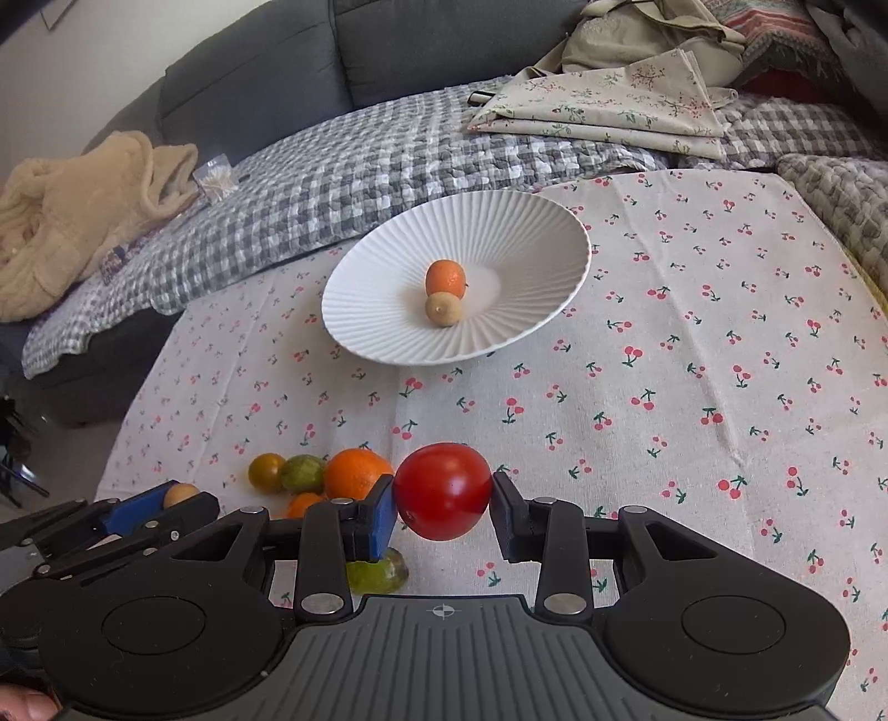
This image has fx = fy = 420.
> If a sonar at the camera pinged, whose echo would come back last, the red tomato seen at (443,491) or the green fruit seen at (378,574)?
The green fruit.
> Towing the small tan fruit seen at (442,309) and the green fruit seen at (378,574) away from the lens together, is the green fruit seen at (378,574) the trailing one?
Yes.
